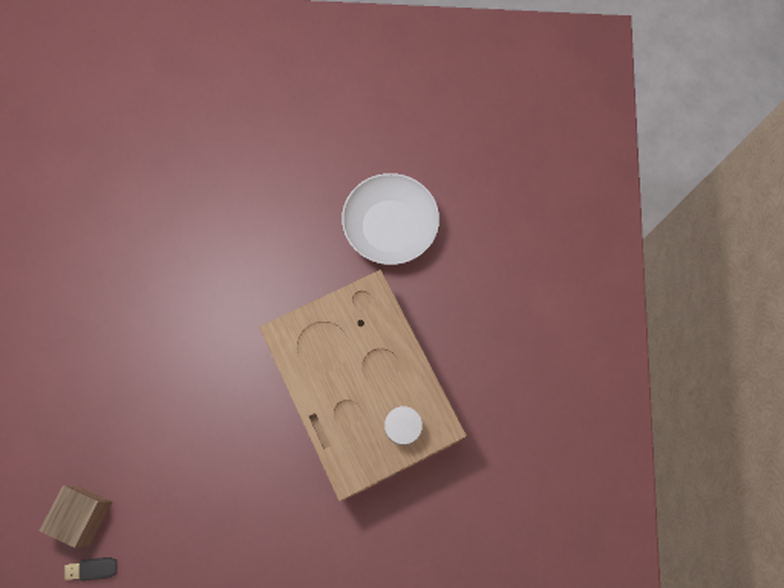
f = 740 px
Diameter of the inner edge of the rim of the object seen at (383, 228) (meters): 0.087
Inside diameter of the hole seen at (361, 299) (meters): 0.017
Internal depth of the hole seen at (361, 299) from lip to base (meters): 0.005
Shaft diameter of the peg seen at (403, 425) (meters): 0.030
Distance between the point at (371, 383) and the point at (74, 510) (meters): 0.262
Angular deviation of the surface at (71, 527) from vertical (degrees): 90
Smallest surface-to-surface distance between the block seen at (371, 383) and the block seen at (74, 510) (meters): 0.177
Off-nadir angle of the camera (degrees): 16
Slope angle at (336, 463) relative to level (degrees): 0
